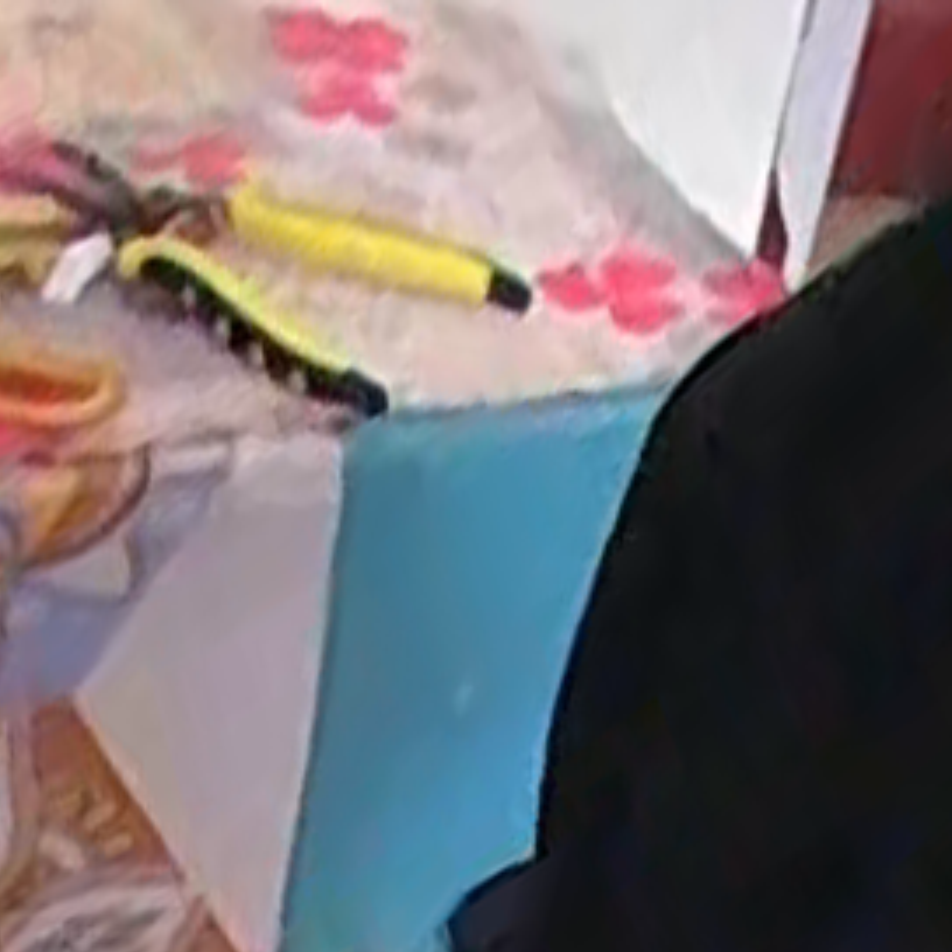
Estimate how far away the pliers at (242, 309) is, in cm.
84.8
